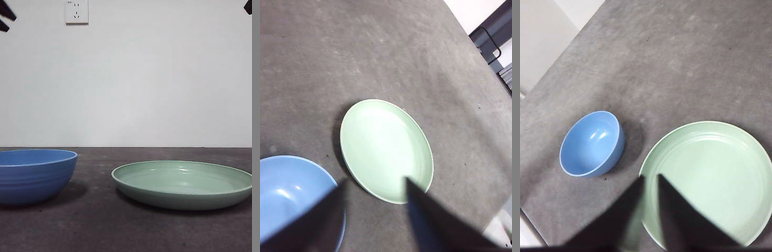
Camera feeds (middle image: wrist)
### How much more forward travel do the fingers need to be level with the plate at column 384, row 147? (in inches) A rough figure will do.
Something like 12 inches.

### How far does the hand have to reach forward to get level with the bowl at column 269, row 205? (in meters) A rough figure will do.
About 0.14 meters, forward only.

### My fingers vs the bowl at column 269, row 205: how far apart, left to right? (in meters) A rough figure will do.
0.13 meters left, roughly.

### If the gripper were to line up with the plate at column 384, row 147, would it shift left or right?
For the plate at column 384, row 147, it's right.

